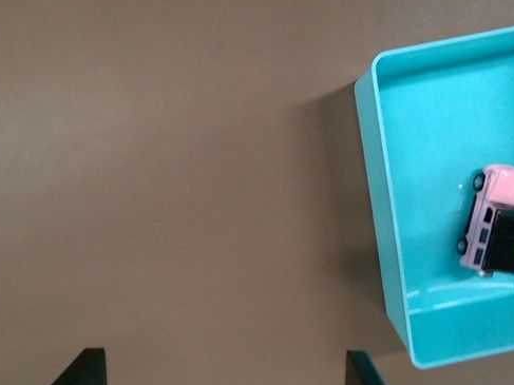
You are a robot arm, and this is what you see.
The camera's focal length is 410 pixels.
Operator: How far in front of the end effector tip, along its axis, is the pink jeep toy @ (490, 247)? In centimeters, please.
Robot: 28.3 centimeters ahead.
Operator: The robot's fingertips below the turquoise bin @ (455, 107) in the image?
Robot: Yes.
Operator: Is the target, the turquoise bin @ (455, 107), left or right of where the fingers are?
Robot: Right, that's it.
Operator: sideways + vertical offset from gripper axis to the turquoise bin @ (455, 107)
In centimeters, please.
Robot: Go 24.3 centimeters to the right and 14.4 centimeters up.
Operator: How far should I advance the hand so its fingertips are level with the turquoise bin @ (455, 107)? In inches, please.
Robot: Looks like 12.7 inches.
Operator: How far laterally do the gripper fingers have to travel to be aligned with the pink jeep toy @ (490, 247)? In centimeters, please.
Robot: Close to 27.2 centimeters to the right.
